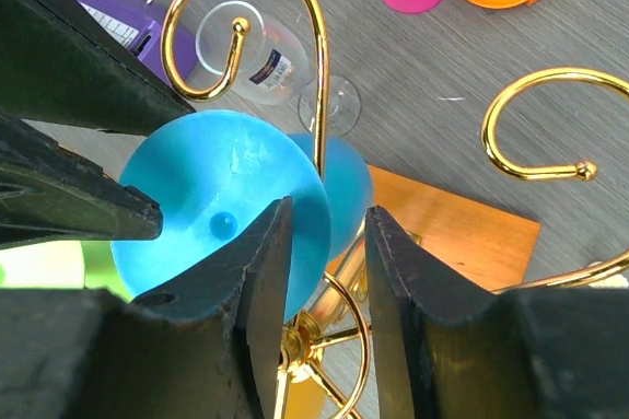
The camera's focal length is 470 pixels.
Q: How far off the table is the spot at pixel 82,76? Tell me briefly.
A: Measured up from the table, the spot at pixel 82,76 is at 357 mm.
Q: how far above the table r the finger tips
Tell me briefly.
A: The tool tip's height over the table is 324 mm.
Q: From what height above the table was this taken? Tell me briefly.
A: The camera is 468 mm above the table.
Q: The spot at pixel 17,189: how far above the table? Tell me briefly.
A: Measured up from the table, the spot at pixel 17,189 is at 379 mm.
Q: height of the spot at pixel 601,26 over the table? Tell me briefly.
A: Measured up from the table, the spot at pixel 601,26 is at 0 mm.
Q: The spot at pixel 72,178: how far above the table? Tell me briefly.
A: Measured up from the table, the spot at pixel 72,178 is at 374 mm.
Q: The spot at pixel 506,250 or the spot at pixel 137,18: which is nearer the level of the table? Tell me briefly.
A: The one that's lower is the spot at pixel 506,250.
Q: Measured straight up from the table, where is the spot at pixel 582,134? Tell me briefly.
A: Relative to the table, the height of the spot at pixel 582,134 is 0 mm.
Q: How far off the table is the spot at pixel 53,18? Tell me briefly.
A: The spot at pixel 53,18 is 372 mm above the table.
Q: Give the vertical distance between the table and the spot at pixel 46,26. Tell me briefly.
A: The spot at pixel 46,26 is 373 mm above the table.
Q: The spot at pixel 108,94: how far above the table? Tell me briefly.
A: Measured up from the table, the spot at pixel 108,94 is at 350 mm.
